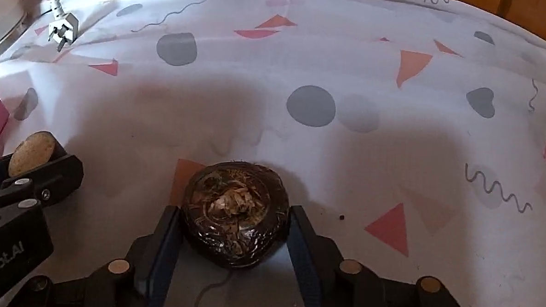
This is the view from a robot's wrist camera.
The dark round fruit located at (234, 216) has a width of 4.2 cm.
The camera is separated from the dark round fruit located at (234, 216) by 10.3 cm.
